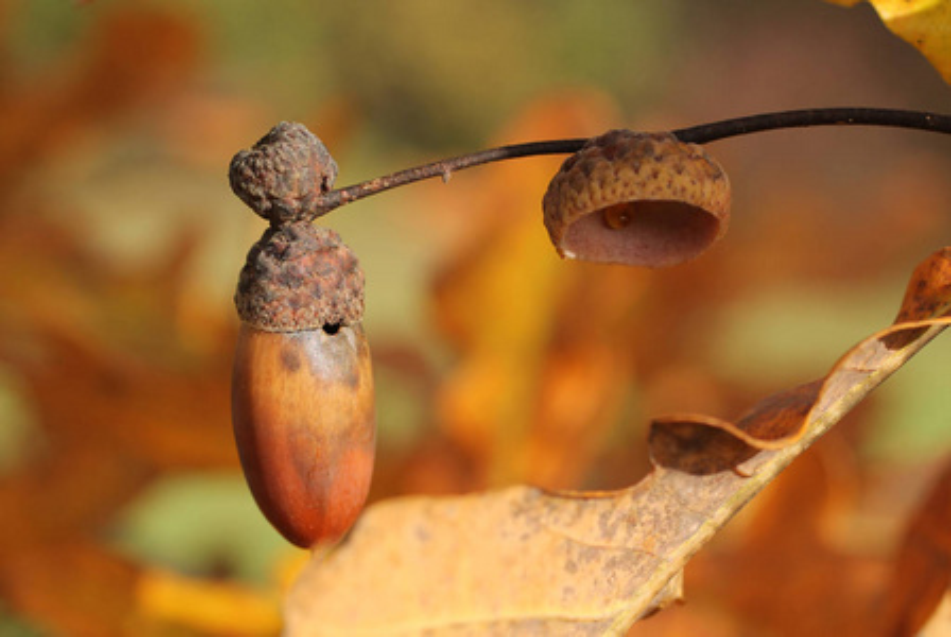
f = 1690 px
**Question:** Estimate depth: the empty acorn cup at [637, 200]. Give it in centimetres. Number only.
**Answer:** 16.9

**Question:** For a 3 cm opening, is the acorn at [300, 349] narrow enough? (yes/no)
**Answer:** Yes.

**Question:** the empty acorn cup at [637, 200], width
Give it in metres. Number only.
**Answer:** 0.018

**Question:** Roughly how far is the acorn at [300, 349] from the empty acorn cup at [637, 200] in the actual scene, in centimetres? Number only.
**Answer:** 3.7

